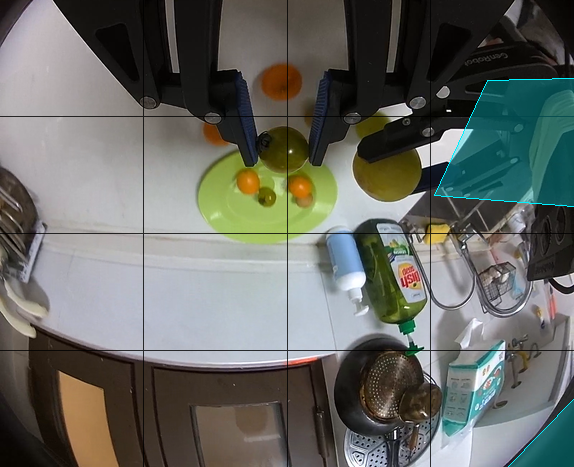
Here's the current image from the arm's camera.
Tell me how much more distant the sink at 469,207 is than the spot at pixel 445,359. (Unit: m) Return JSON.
{"value_m": 0.140}

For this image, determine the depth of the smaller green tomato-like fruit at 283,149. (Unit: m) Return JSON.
{"value_m": 0.110}

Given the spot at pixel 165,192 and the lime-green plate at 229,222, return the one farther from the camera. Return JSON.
{"value": "lime-green plate at 229,222"}

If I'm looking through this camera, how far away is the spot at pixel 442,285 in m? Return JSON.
{"value_m": 0.553}

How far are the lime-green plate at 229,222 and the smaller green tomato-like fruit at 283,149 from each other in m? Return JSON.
{"value_m": 0.291}

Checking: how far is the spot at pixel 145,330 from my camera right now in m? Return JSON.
{"value_m": 0.309}

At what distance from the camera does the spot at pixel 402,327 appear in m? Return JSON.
{"value_m": 0.348}

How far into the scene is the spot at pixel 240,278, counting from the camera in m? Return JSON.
{"value_m": 0.429}

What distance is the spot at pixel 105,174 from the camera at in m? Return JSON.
{"value_m": 0.265}

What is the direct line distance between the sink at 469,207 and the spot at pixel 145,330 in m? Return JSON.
{"value_m": 0.913}

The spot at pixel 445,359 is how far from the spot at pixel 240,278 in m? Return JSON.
{"value_m": 0.587}

